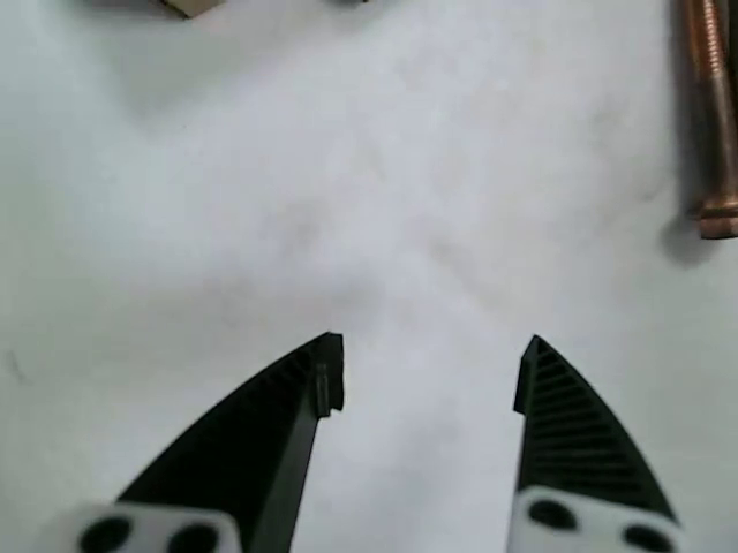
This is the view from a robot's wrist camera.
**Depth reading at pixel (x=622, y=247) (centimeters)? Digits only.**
17.3

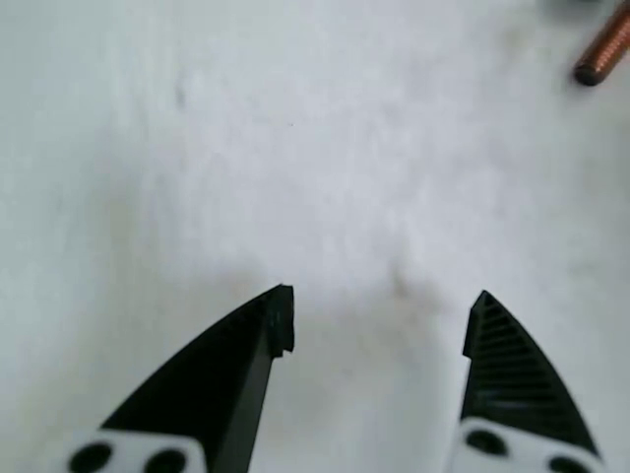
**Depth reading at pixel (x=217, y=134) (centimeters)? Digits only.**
17.0

